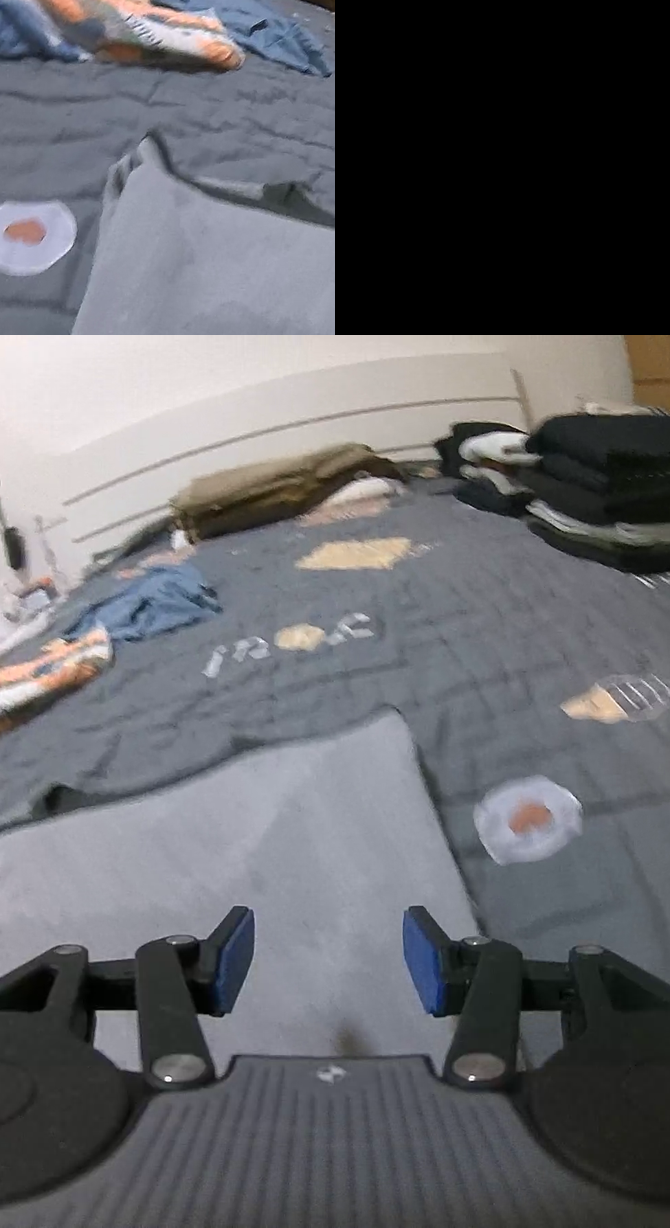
Prompt: What's the length of the vector from pixel (181, 253) to pixel (29, 278) (centimeters)? Just the number.
Response: 9.5

Prompt: What's the length of the vector from pixel (69, 223) to pixel (328, 208) (centimeters)? Just the number.
Response: 24.2

Prompt: What's the length of the vector from pixel (305, 305) to pixel (148, 320) (centimeters)? Just the number.
Response: 10.0

Prompt: Tell me which of pixel (328, 208) and pixel (305, 305) sits nearer to the lens.
Response: pixel (305, 305)

Prompt: Which has the lower depth value, pixel (69, 223) or pixel (148, 320)?
Response: pixel (148, 320)

Prompt: Which is at a greater distance from the camera, pixel (175, 324) or pixel (29, 278)?
Response: pixel (29, 278)

Prompt: Depth estimate for pixel (181, 253), please. Answer in centimeters. Just the number.
Response: 26.9

